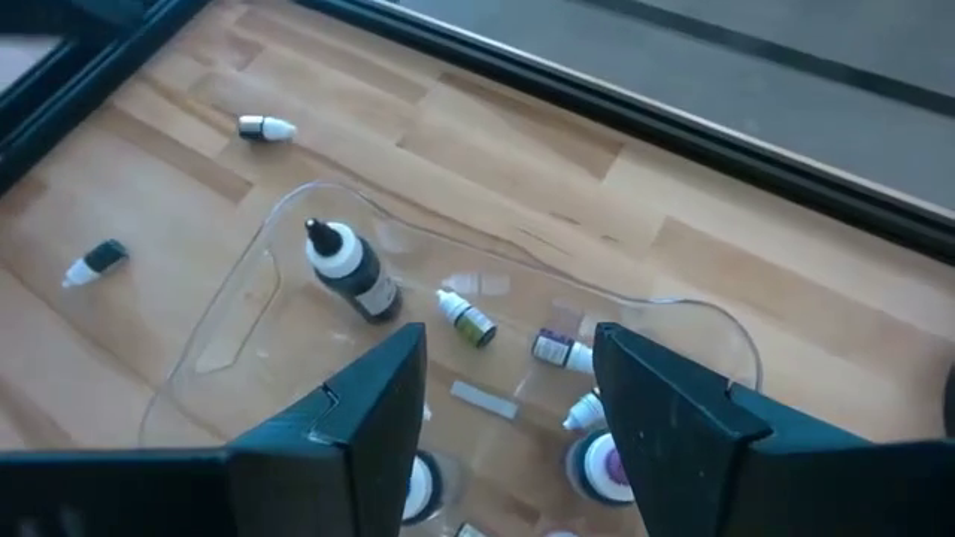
If you're looking at the dark bottle at pixel 346,266 in the image and want to look at the white cap at pixel 585,415 next, which way do you shift your gaze, right or left?

Right.

Taking x as the pixel column, increasing rightward, which object would argmax over x return: the dark bottle at pixel 346,266 or the white cap at pixel 585,415?

The white cap.

